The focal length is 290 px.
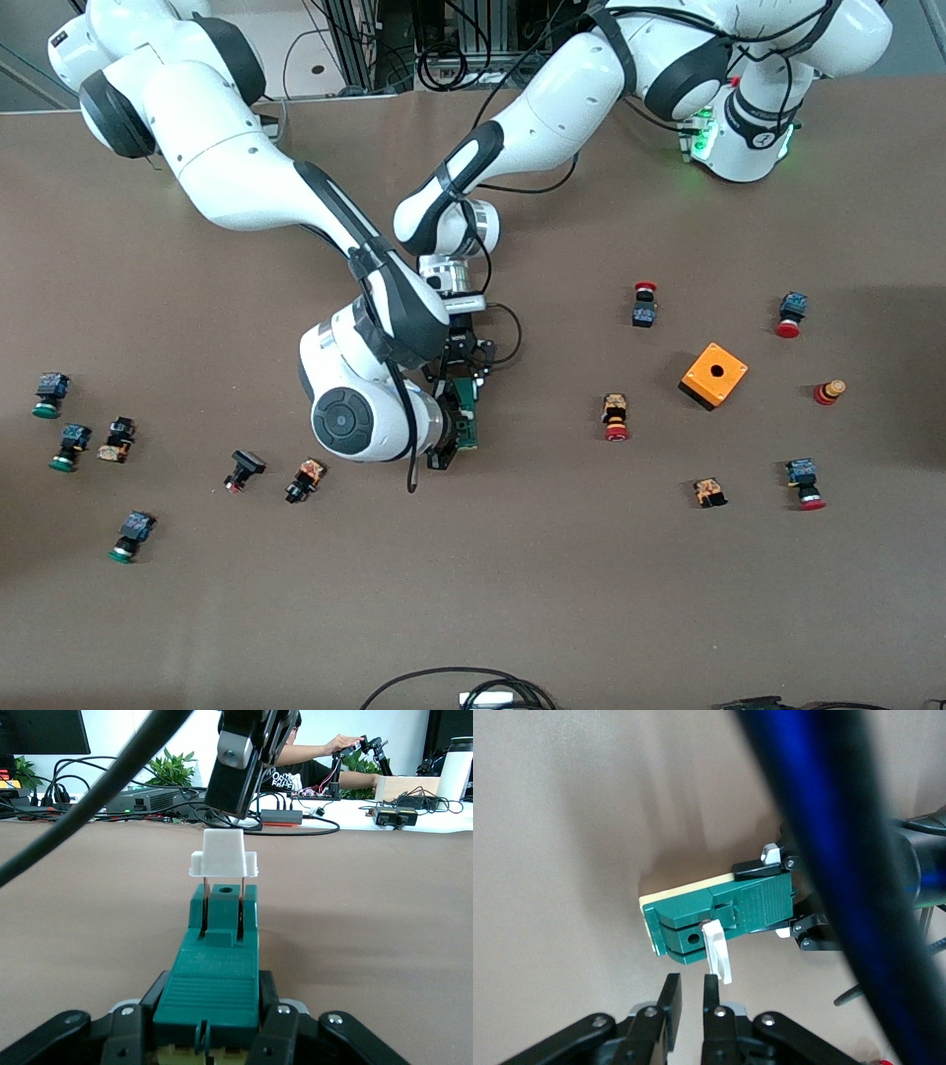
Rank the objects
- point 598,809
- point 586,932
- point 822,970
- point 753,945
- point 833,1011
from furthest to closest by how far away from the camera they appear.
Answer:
point 833,1011 → point 822,970 → point 753,945 → point 586,932 → point 598,809

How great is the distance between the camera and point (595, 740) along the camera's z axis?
0.182 metres

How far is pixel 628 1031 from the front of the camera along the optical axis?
0.110 m

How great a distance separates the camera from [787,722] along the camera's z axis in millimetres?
160

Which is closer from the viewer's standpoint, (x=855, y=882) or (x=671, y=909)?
(x=855, y=882)

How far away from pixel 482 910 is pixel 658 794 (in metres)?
0.148

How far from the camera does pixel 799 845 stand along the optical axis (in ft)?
0.598

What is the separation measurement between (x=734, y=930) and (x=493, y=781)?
19.0 centimetres

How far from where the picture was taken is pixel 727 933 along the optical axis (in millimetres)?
226

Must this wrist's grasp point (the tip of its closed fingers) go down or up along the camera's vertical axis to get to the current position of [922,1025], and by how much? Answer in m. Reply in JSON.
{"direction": "down", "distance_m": 0.035}

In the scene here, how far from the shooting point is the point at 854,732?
171 millimetres

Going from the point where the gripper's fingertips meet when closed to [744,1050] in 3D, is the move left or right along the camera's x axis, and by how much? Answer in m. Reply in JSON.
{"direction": "right", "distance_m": 0.023}

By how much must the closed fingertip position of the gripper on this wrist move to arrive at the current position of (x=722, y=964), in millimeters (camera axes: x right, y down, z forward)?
(18, -10, 25)

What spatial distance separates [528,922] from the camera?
0.691 feet

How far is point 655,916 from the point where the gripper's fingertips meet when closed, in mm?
68

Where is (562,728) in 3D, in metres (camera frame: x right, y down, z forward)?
(-0.092, -0.099, 0.175)

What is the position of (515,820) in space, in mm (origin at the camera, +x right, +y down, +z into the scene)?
(-128, -45, 185)

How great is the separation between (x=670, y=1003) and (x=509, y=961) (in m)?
0.162

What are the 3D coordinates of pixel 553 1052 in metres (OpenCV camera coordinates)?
(-0.052, 0.054, 0.094)

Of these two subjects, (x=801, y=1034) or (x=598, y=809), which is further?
(x=598, y=809)

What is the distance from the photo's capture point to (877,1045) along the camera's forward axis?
16.20 inches

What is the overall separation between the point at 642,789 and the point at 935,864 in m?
0.216

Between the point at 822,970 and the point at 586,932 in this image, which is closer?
the point at 586,932

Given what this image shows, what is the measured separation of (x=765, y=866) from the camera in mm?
223

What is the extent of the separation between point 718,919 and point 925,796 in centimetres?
23.6

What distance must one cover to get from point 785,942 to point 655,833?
0.167 metres

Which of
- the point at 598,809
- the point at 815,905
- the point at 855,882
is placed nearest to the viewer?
the point at 855,882
